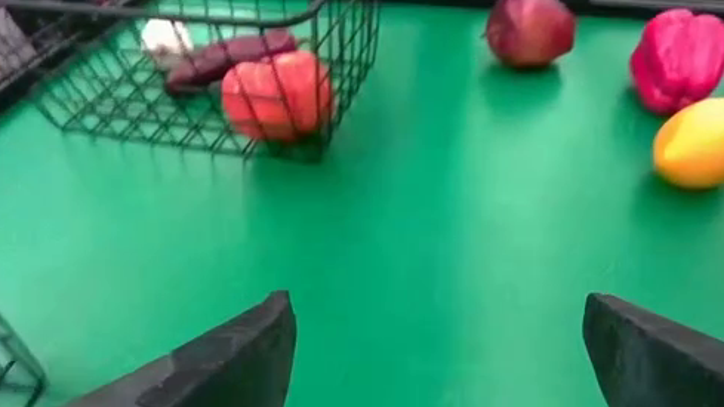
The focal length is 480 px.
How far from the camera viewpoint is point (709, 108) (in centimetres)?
29.0

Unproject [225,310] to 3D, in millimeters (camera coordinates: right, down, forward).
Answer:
(-78, 62, 281)

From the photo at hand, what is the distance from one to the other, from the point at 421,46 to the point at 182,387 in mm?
473

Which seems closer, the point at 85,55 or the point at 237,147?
the point at 237,147

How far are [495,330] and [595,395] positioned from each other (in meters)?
0.06

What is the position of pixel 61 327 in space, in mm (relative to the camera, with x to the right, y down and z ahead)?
(-170, 71, 280)

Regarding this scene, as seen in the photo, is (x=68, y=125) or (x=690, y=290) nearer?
(x=690, y=290)

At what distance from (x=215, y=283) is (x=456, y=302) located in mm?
145

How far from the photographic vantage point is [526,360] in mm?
242

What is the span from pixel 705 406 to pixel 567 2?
1.805 feet

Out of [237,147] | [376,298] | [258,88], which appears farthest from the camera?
[237,147]

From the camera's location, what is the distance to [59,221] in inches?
13.55

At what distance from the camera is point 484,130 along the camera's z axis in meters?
0.39

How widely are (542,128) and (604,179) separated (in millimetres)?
72

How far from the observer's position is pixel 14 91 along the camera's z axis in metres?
0.46

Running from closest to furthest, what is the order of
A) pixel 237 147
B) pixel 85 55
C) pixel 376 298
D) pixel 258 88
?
pixel 376 298 → pixel 258 88 → pixel 237 147 → pixel 85 55

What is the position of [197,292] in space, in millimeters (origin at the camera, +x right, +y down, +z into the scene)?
(-98, 53, 292)

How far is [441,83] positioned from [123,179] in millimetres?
276

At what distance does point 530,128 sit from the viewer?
1.265ft

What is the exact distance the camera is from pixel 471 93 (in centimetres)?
42.5

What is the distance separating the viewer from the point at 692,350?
70mm

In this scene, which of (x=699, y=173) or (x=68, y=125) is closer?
(x=699, y=173)

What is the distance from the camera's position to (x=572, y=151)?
0.36 metres
